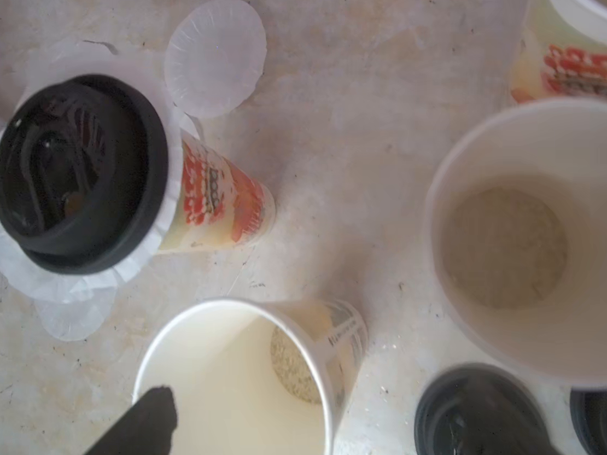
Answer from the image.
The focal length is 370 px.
The gripper needs to line up with the loose lid near x=437, y=430; what side-to-side move does that take, in centimeters? Reply in plain English. My estimate is 8.7 cm to the right.
Would moving the gripper 5 cm in its pointing direction leave it still before the loose lid near x=437, y=430? Answer yes or no. Yes
What is the up/down distance the TCP must travel in the tool frame to align with the loose lid near x=437, y=430, in centimeters? Reply in plain English. 16.0 cm down relative to the gripper axis.
